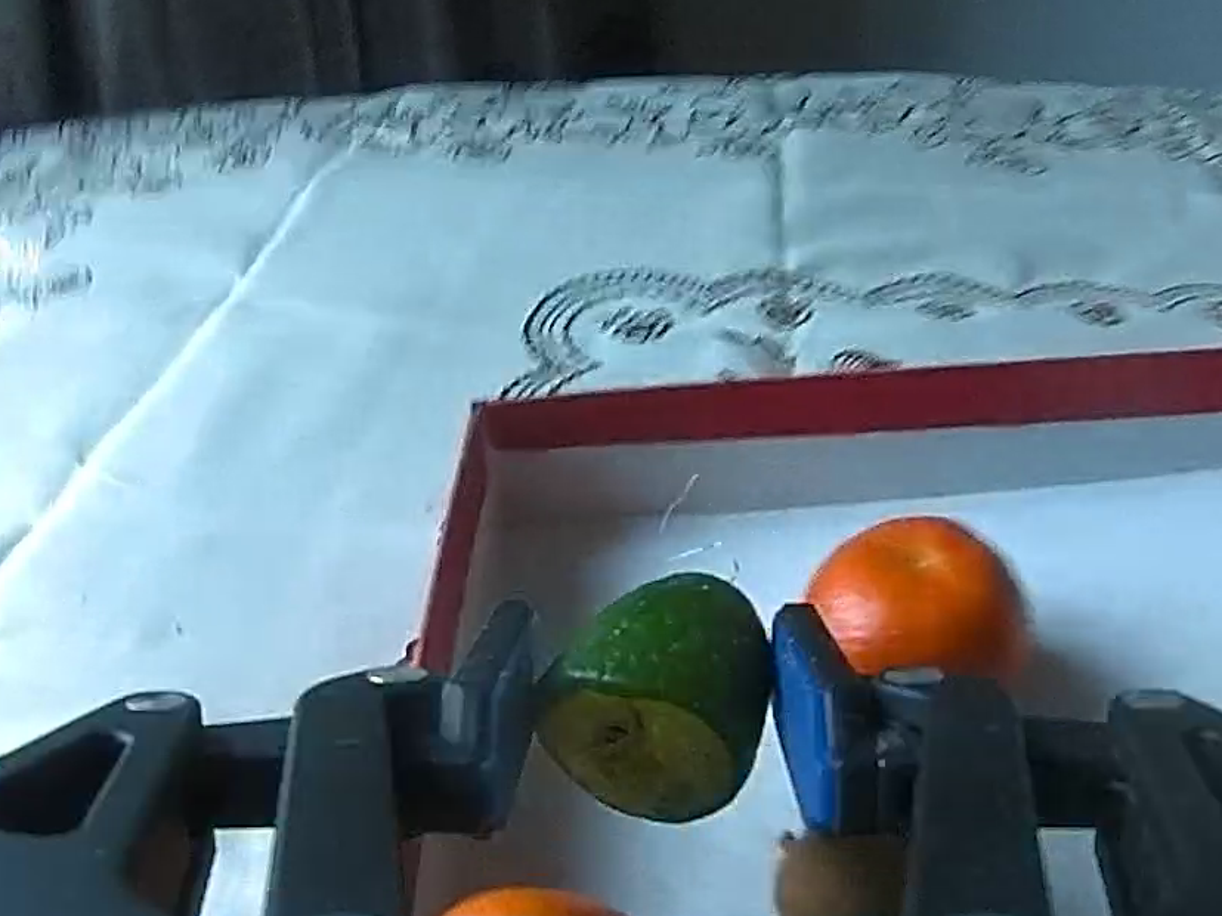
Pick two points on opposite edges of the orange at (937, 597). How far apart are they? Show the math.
Real span ≈ 4.1 cm
Opposite edges: (808, 588), (1024, 604)
Span in the image = sqrt((1024 - 808)^2 + (604 - 588)^2) = 217 px
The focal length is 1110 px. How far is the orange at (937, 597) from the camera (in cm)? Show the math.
Distance from the camera = focal length * real span / span in the image = 1110 * 4.1 / 217 = 21.0 cm
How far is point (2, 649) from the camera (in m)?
0.227
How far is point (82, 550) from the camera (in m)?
0.260
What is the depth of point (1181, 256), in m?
0.388
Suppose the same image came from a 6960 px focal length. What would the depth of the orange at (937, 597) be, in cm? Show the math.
Distance from the camera = focal length * real span / span in the image = 6960 * 4.1 / 217 = 131.5 cm
